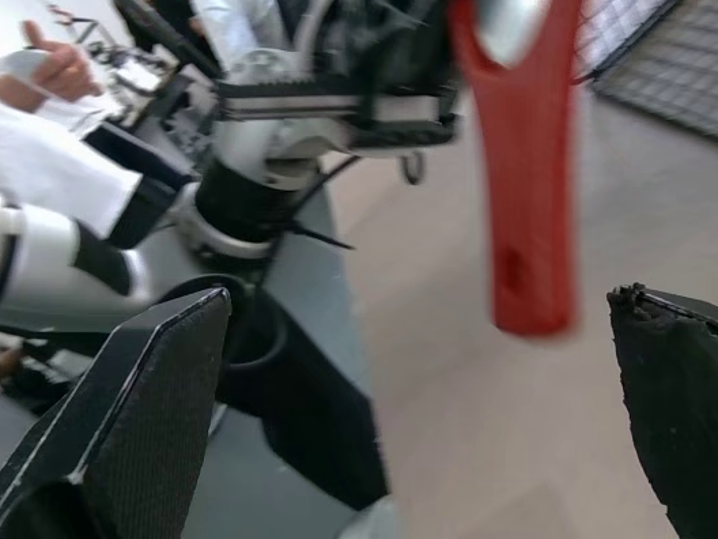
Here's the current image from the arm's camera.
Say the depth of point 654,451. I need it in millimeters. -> Close to 85 millimeters.
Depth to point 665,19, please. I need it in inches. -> It's 11.7 inches away.
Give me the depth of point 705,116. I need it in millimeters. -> Estimated at 245 millimeters.
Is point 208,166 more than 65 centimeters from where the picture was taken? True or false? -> False
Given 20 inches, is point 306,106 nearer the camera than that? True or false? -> True
